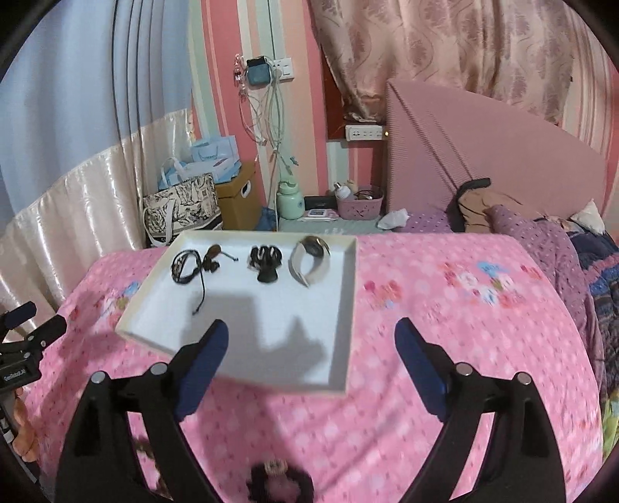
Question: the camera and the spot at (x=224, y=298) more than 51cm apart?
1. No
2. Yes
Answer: 1.

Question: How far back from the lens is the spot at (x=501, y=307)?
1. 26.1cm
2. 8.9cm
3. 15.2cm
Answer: 1.

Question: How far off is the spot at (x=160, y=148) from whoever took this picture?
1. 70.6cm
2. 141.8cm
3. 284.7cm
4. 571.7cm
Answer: 1.

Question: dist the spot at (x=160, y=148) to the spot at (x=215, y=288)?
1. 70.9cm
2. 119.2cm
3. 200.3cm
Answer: 1.

